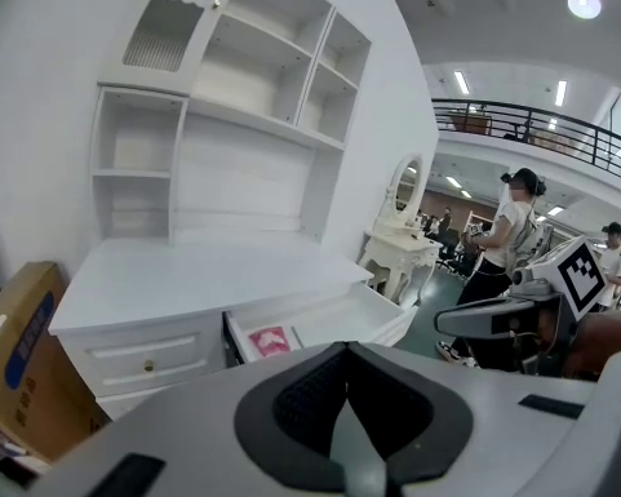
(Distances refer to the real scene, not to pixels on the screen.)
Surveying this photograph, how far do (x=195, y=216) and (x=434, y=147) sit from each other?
99.16 inches

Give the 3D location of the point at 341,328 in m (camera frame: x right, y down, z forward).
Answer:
(0.102, 0.279, 0.643)

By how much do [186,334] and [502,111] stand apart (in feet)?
18.591

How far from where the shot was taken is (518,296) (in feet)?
0.482

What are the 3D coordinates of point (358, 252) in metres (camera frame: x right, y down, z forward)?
(0.439, 0.037, 1.765)

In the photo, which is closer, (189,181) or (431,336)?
(189,181)

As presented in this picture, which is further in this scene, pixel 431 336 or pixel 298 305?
pixel 431 336

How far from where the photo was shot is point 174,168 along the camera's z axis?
0.569 m

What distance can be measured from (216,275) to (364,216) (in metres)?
1.337

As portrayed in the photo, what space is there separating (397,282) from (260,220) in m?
1.158

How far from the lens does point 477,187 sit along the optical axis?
381.1 cm

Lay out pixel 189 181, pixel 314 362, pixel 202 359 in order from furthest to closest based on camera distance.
pixel 189 181
pixel 202 359
pixel 314 362

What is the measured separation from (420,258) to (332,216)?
43.35 inches

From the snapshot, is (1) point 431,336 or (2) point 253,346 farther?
(1) point 431,336

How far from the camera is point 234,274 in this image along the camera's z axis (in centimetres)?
59.6

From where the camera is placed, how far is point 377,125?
1.286 meters

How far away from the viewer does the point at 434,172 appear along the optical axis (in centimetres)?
433.8

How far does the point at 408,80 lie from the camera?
1.255 m

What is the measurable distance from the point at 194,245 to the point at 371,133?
1.341 meters

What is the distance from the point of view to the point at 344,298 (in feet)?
2.712

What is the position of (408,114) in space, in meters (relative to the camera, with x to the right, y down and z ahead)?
(0.855, -1.245, 1.429)

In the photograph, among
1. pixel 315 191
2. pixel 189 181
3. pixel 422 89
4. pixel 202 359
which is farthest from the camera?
pixel 422 89

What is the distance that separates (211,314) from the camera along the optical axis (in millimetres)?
443
